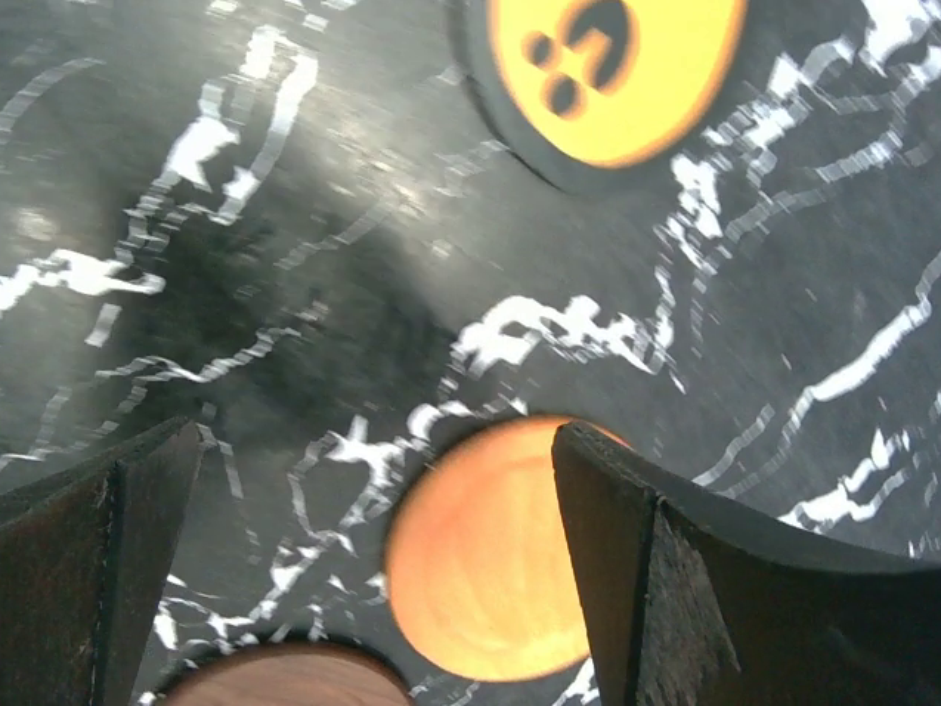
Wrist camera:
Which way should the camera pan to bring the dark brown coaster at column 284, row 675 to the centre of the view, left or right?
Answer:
Left.
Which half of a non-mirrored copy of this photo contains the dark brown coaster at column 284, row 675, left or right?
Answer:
Left.
